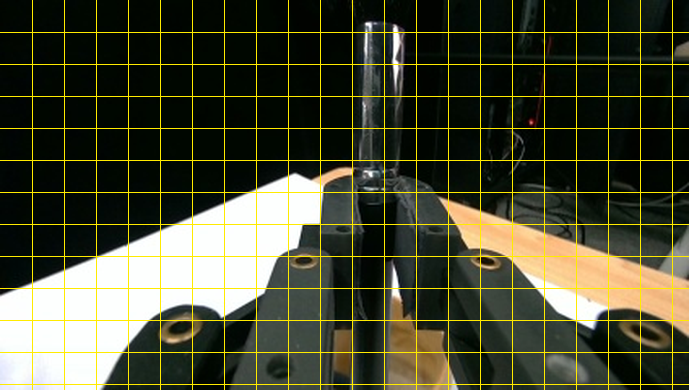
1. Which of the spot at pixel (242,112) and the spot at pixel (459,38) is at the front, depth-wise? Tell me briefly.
It looks like the spot at pixel (242,112) is nearer.
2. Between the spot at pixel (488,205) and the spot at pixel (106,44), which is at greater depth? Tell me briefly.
The spot at pixel (488,205) is the more distant one.
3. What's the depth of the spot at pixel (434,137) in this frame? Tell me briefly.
Its depth is about 1.40 m.
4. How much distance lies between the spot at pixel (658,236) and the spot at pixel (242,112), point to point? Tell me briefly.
1.63 m
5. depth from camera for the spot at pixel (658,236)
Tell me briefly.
About 1.39 m.
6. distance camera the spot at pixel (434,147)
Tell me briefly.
The camera is 1.41 m from the spot at pixel (434,147).
